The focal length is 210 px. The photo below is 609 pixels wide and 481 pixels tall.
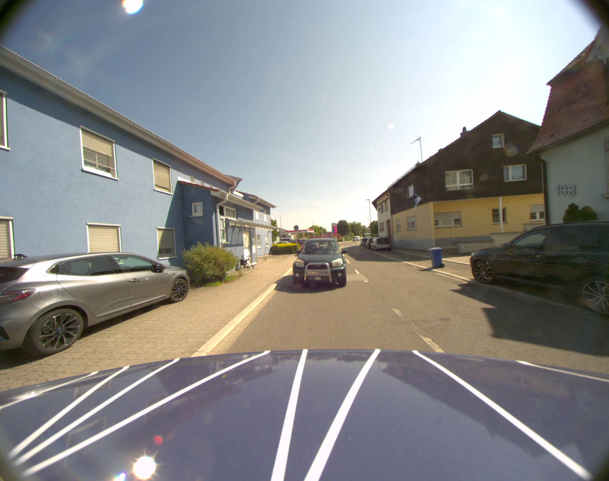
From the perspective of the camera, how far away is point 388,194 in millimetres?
28441

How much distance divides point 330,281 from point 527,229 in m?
15.1

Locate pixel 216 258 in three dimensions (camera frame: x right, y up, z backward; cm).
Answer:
(-332, -57, -800)

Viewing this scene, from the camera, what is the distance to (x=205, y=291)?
7511 mm

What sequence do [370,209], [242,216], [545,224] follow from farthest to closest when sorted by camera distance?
[370,209]
[242,216]
[545,224]

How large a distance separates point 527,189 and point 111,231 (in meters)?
25.8

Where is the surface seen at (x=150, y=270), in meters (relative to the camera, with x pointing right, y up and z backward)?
(-3.59, -0.64, -4.94)

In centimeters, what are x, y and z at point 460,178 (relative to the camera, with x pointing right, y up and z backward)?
(1273, 528, -1754)

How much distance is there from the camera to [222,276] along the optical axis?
319 inches

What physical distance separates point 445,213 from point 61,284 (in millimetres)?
22848

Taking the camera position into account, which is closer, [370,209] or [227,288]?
[227,288]

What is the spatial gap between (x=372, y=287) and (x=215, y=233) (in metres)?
7.24

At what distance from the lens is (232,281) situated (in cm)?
891

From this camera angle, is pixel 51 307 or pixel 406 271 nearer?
pixel 51 307

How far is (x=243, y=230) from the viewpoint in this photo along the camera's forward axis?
41.9 feet

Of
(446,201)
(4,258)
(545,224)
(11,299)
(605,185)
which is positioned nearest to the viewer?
(11,299)

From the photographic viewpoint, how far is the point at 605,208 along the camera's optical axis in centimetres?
689

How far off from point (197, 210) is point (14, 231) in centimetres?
554

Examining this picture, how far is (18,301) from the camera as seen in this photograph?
2.81 meters

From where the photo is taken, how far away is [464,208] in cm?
1858

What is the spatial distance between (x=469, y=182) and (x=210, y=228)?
65.7ft

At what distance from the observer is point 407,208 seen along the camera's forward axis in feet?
73.3

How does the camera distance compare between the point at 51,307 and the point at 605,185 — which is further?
the point at 605,185
